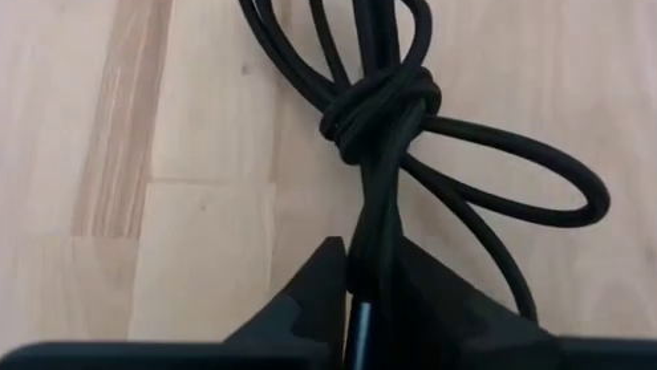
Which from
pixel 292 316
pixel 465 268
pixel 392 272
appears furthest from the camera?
pixel 465 268

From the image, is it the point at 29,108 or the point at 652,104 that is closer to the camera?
the point at 652,104

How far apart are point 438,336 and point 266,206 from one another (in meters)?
0.092

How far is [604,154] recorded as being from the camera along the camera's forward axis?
13.8cm

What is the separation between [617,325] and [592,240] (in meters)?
0.025

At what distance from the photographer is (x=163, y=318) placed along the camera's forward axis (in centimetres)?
14.2

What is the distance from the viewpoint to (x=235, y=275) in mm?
143

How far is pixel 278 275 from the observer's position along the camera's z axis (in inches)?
5.56

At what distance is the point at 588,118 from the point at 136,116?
15.8cm

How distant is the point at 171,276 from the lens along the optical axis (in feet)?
0.476

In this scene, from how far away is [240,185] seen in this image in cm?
14.9

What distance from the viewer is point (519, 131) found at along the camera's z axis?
0.466 ft

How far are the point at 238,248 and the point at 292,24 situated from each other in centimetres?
8.4

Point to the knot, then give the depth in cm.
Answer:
(384,108), 10.2 cm

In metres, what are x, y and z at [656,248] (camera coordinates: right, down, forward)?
(0.098, 0.019, 0.130)

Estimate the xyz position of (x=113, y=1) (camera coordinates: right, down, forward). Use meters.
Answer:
(-0.089, -0.075, 0.173)

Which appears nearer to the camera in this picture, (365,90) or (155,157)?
(365,90)

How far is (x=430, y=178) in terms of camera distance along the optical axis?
0.382 feet
